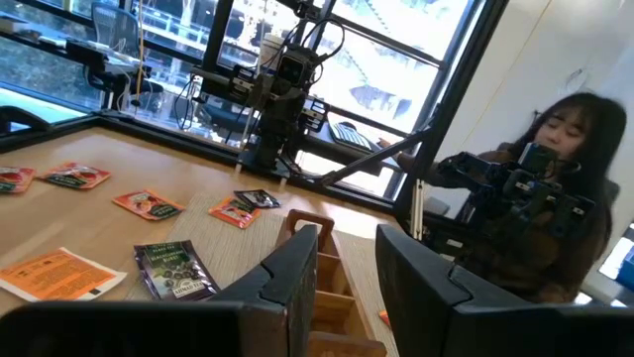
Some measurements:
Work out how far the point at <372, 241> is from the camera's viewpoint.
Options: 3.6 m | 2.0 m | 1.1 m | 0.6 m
0.6 m
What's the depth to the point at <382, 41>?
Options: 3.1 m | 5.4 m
3.1 m
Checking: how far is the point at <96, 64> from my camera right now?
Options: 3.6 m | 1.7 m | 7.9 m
1.7 m
